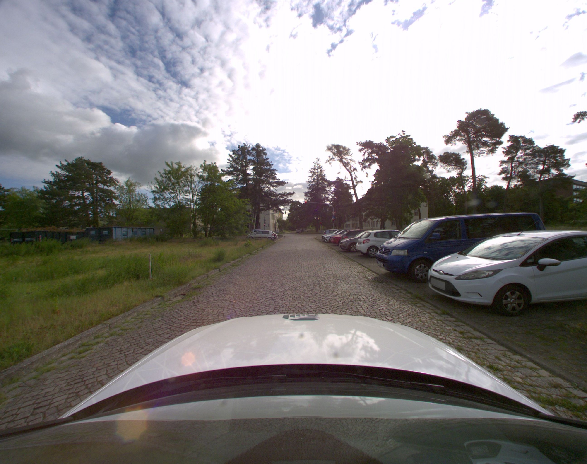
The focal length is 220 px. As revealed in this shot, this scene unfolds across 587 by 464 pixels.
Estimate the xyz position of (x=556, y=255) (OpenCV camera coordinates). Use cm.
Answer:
(542, 51, 460)

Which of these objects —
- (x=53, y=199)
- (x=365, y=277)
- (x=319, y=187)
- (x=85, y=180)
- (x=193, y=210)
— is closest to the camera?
(x=365, y=277)

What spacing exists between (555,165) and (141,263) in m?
66.3

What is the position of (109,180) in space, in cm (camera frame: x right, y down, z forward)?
(-4893, -1280, 5729)

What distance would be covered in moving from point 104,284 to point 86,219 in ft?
186

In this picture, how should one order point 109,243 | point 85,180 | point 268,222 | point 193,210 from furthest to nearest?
1. point 268,222
2. point 85,180
3. point 193,210
4. point 109,243

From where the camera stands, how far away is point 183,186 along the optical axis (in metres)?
28.7

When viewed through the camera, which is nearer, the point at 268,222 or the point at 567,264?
the point at 567,264

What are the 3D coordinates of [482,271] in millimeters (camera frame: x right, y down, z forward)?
(3526, 778, 4194)

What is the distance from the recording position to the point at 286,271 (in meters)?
7.94

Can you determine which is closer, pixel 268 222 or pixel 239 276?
pixel 239 276

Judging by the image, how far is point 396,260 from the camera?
6.56 metres

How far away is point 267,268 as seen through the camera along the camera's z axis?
8539 mm

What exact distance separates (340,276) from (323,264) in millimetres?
2151

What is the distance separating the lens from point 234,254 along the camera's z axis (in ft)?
41.0

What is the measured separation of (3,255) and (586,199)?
119 m

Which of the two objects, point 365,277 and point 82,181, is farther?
point 82,181

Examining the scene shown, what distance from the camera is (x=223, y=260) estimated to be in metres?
10.1

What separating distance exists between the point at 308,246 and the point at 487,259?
1486cm

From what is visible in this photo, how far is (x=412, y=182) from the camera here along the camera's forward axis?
2762 cm

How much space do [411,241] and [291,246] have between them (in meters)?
13.6

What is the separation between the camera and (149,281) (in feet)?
19.6

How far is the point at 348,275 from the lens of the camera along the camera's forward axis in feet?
24.4
